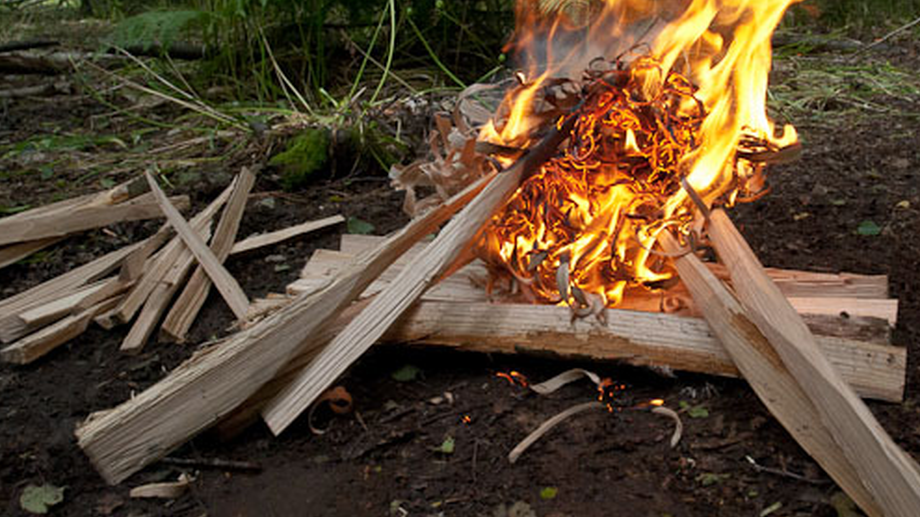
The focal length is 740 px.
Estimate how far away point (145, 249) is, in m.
2.189
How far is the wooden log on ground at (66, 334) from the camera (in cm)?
192.0
